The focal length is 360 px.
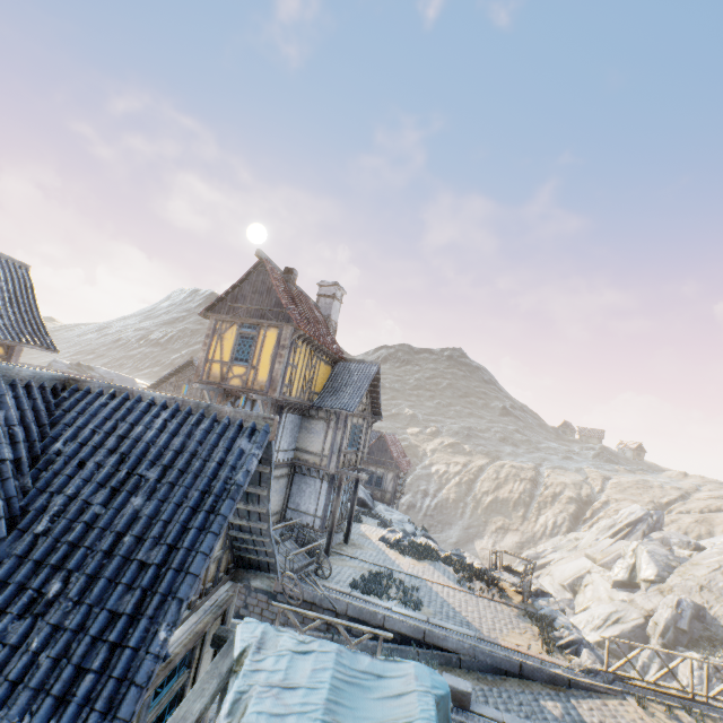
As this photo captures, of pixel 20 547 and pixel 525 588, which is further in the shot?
pixel 525 588

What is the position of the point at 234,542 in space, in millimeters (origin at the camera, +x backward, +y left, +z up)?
(-6340, 2229, -3180)

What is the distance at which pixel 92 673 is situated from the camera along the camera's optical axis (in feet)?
9.31

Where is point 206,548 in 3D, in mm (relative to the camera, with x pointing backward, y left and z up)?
(-3584, 1540, -1854)

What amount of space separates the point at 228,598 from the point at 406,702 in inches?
121

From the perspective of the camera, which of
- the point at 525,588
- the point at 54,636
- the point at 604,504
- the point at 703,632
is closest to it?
the point at 54,636

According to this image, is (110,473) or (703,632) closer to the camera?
(110,473)

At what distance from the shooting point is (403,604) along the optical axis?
14.2 metres

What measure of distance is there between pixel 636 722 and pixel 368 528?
1541 centimetres

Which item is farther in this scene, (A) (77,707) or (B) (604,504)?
(B) (604,504)

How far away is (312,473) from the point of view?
18.5m

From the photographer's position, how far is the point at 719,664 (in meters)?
11.5

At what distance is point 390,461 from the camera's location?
32750 mm

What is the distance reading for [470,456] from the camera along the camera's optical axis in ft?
244

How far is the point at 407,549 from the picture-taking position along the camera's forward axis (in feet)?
65.9

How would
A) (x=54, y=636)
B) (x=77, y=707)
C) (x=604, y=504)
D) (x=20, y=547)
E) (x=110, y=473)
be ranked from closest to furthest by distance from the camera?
1. (x=77, y=707)
2. (x=54, y=636)
3. (x=20, y=547)
4. (x=110, y=473)
5. (x=604, y=504)

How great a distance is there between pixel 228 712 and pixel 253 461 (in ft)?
9.21

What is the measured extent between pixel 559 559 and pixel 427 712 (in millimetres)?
47988

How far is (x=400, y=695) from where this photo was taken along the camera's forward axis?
4.99 meters

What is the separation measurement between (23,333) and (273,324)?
8304mm

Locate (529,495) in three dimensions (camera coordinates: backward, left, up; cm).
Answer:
(-5869, -2723, -2173)

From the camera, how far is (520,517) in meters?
53.8

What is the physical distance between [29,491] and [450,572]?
19.3m
